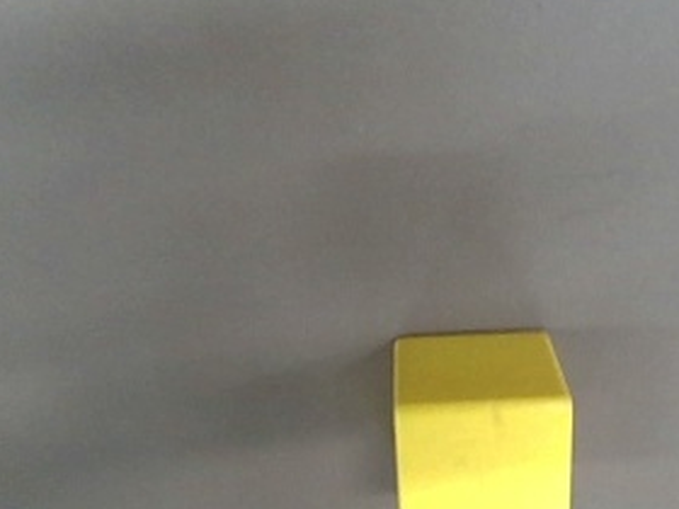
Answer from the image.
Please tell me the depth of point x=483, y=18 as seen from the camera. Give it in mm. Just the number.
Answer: 269
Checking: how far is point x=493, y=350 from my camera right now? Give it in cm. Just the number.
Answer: 28.7
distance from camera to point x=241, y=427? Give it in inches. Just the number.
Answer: 12.4
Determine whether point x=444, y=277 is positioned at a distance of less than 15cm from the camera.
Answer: no
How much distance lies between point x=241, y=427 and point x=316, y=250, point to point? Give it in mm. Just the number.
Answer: 68
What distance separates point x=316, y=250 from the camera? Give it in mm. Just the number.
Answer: 294
